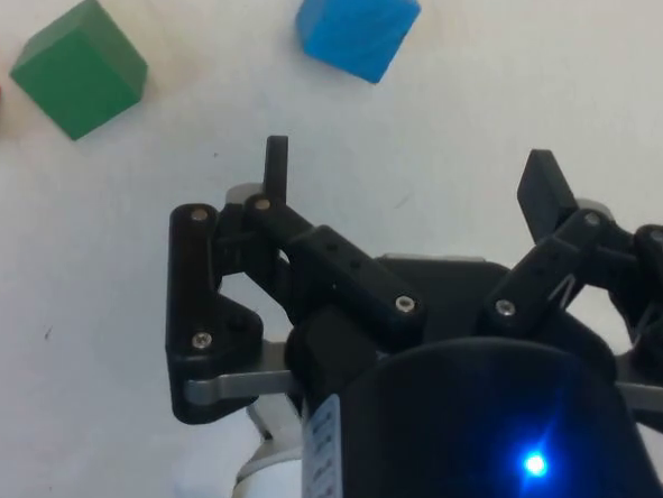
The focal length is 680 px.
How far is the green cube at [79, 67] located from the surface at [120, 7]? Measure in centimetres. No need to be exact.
I'd say 6 centimetres.
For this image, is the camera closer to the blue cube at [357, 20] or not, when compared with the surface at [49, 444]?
Yes
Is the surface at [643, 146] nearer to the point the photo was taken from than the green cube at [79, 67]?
No
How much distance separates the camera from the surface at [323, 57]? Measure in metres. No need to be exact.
0.38 metres from the camera.
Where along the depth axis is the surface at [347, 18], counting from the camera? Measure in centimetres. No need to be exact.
Somewhere near 37 centimetres.
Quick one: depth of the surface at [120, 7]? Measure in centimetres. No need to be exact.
Somewhere near 40 centimetres.
